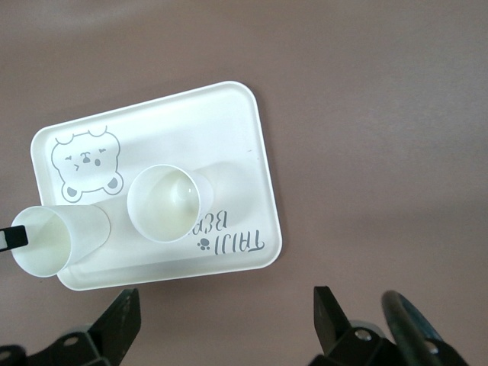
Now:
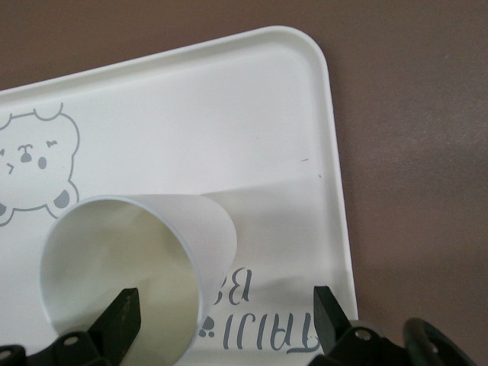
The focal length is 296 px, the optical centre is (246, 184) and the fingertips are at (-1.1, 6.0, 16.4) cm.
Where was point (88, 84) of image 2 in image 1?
[122, 114]
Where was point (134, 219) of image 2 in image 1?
[161, 191]
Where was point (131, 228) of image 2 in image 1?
[159, 195]
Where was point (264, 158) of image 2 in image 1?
[228, 150]
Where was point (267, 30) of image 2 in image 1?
[224, 83]
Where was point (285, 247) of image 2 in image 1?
[243, 197]
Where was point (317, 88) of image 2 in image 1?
[252, 113]
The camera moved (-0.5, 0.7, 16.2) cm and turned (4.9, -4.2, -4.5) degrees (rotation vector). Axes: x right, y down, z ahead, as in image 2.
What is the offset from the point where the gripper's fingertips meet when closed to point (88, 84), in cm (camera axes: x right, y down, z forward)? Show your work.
In image 1: (122, 114)
Lens distortion: small
Without the rotation = (122, 114) rotated by (-4.9, 4.2, 4.5) degrees = (153, 134)
Parallax in x = 153 - 88 = 65 px
Pixels from centre = 153 - 246 = -93 px
Depth = (focal length · move right - pixels from centre · move ahead) / parallax = (296 · (-0.5) - (-93) · 16.2) / 65 = (-148 - (-1506.6)) / 65 = 1358.6 / 65 = 20.9 cm
Right of the camera = (x - centre x) · depth / focal length = (88 - 246) · 20.9 / 296 = -11.2 cm
Down from the camera = (y - centre y) · depth / focal length = (84 - 184) · 20.9 / 296 = -7.1 cm
From the fingertips = (right, down, depth) - fingertips = (-11.2, -7.1, 20.9) - (-1.1, 6.0, 16.4) = (-10.1, -13.1, 4.5) cm
Is that point where the fingertips would close? no
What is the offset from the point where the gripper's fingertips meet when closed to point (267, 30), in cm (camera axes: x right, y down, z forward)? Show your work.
In image 1: (224, 83)
Lens distortion: small
Without the rotation = (224, 83) rotated by (-4.9, 4.2, 4.5) degrees = (253, 110)
Parallax in y = 110 - 30 = 80 px
Pixels from centre = 110 - 184 = -74 px
Depth = (focal length · move down - pixels from centre · move ahead) / parallax = (296 · 0.7 - (-74) · 16.2) / 80 = (207.2 - (-1198.8)) / 80 = 1406 / 80 = 17.6 cm
Right of the camera = (x - centre x) · depth / focal length = (267 - 246) · 17.6 / 296 = 1.2 cm
Down from the camera = (y - centre y) · depth / focal length = (30 - 184) · 17.6 / 296 = -9.2 cm
From the fingertips = (right, down, depth) - fingertips = (1.2, -9.2, 17.6) - (-1.1, 6.0, 16.4) = (2.3, -15.2, 1.2) cm
Is that point where the fingertips would close? no
